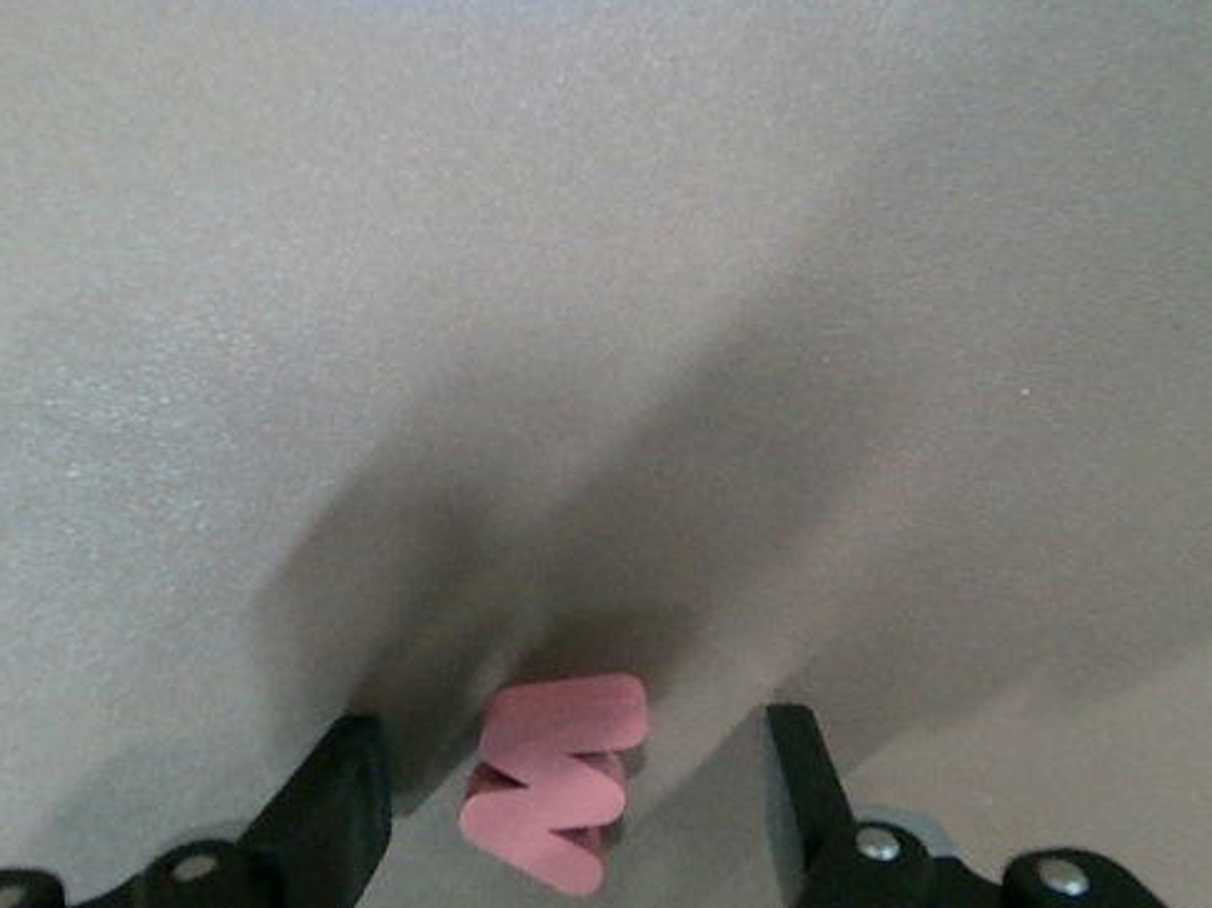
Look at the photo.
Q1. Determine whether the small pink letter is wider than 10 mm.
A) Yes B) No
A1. A

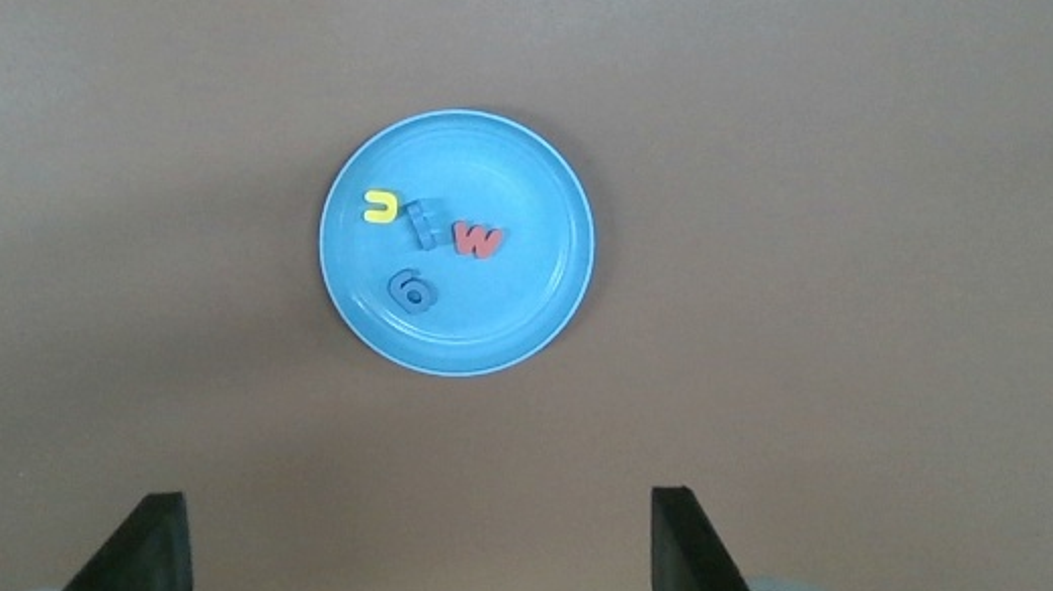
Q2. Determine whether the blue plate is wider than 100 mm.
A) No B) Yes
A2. B

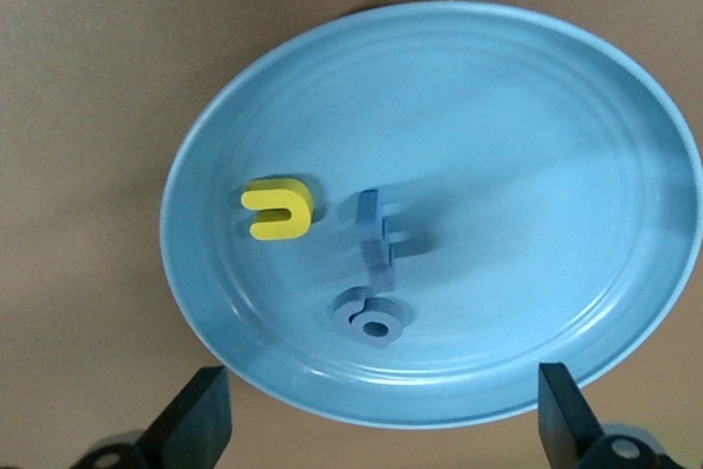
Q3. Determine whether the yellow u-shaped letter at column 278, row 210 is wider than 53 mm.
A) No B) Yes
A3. A

